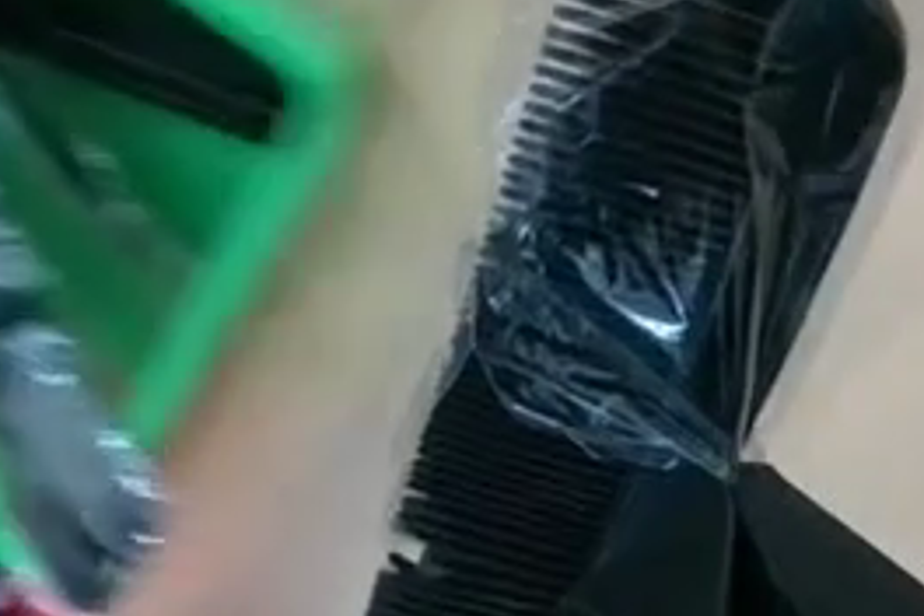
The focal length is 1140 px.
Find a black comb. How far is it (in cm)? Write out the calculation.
Position in the image: (719, 64)
Edges: (469, 309), (758, 405)
Size in pixels = sqrt((758 - 469)^2 + (405 - 309)^2) = 305 px
Real size: about 3.2 cm
Distance = focal length * real size / size in pixels = 1140 * 3.2 / 305 = 12.0 cm
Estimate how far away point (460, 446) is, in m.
0.120
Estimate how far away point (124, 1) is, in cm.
20.0
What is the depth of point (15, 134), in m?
0.203
